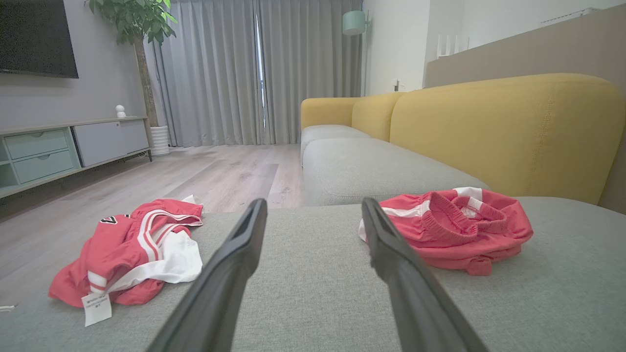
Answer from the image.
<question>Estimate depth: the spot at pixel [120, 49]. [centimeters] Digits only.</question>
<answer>262.9</answer>
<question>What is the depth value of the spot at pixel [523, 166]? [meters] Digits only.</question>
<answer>0.695</answer>
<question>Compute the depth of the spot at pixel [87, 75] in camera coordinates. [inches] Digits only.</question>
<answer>86.3</answer>
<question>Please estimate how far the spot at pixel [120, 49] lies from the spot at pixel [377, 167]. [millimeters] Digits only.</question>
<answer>3373</answer>
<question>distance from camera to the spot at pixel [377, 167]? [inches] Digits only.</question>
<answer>33.1</answer>
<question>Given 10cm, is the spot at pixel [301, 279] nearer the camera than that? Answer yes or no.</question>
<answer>No</answer>
